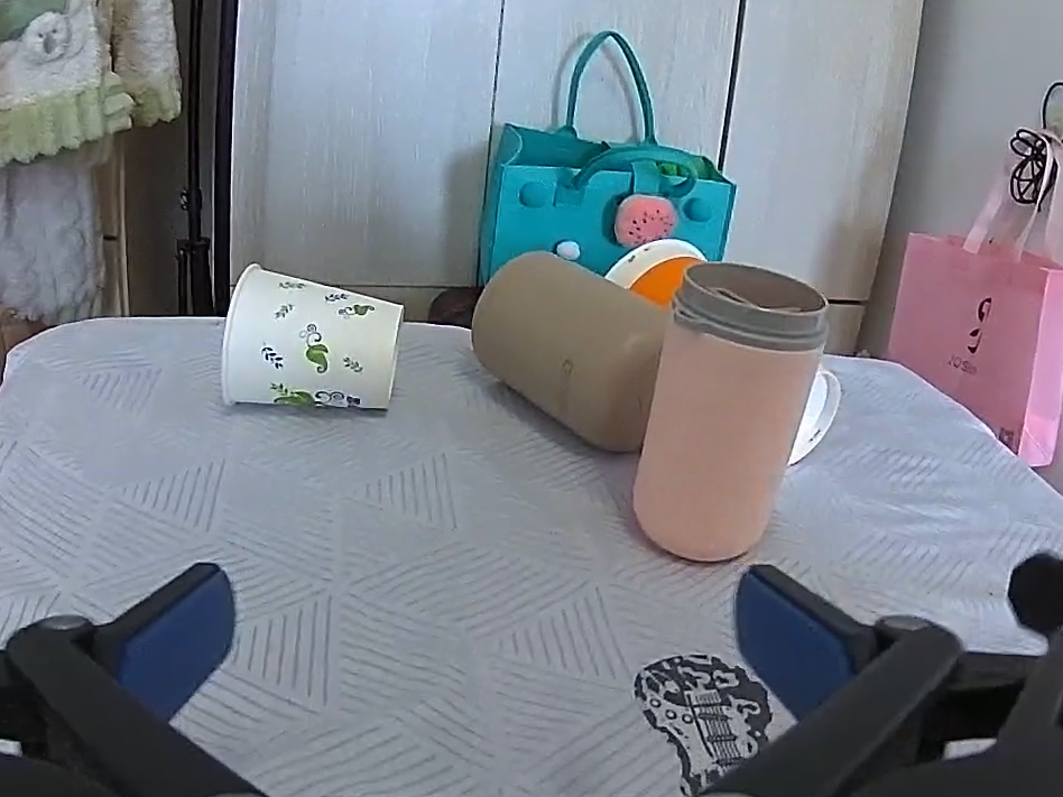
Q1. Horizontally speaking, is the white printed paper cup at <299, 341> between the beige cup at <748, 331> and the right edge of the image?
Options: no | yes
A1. no

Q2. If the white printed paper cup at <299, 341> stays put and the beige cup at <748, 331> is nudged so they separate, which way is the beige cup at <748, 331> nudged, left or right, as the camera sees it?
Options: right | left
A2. right

